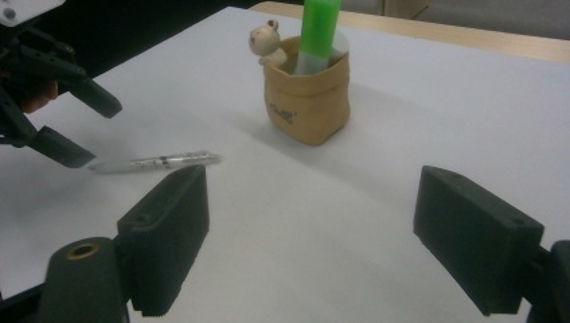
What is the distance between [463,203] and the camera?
0.257 feet

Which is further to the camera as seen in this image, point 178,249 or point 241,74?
point 241,74

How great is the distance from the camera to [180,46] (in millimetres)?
502

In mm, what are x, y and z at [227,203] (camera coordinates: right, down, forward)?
(-49, 36, 252)

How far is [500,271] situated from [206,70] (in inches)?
16.71

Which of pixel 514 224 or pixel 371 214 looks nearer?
pixel 514 224

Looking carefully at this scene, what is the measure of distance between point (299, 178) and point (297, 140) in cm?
4.6

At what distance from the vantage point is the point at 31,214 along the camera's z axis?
281 mm

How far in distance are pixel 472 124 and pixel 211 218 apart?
250 mm

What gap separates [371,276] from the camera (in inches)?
7.51

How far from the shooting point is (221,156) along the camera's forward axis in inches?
11.57

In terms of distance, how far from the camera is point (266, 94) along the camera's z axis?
282 mm

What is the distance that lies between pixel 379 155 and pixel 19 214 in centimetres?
34.9

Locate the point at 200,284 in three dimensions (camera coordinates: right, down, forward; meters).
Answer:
(-0.059, 0.087, 0.206)

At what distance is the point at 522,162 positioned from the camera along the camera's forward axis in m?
0.23

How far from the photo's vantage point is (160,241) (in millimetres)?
65

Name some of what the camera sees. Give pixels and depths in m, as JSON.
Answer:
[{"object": "pen", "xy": [156, 162], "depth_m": 0.292}, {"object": "pouch", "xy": [308, 101], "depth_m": 0.246}, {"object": "green marker", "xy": [317, 34], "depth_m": 0.207}]

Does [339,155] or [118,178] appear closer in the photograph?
[339,155]
